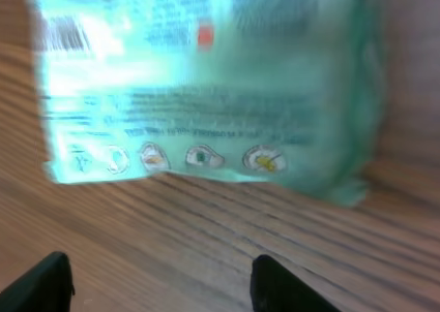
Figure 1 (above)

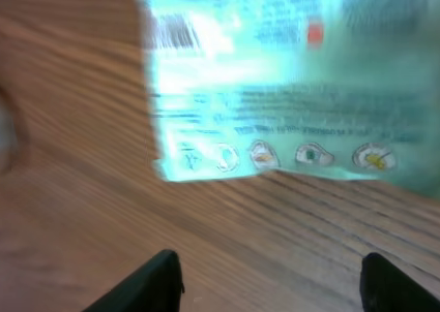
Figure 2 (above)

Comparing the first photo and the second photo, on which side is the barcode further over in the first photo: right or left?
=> Left.
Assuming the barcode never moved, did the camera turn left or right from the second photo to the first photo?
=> Right.
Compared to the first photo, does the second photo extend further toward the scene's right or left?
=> Left.
